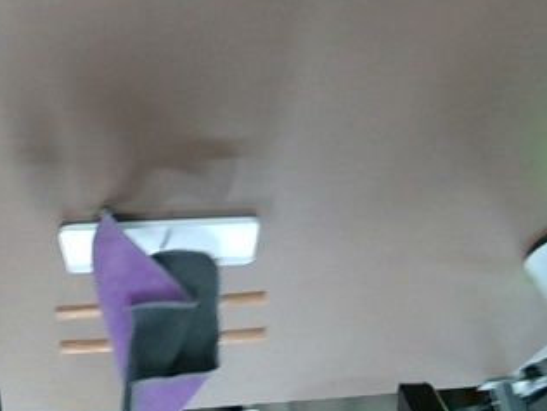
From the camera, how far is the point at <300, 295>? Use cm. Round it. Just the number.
104

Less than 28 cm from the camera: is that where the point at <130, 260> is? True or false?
false

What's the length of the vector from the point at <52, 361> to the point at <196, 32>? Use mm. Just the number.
764

